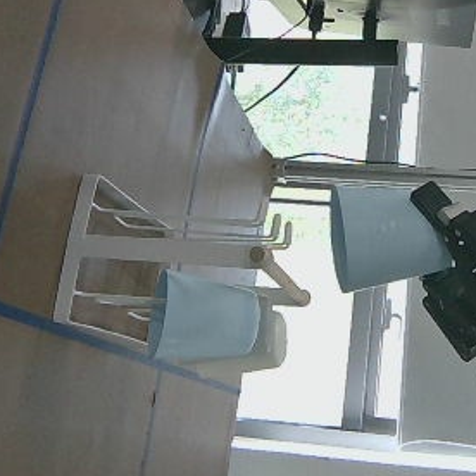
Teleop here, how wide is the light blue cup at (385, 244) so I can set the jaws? 0.067 meters
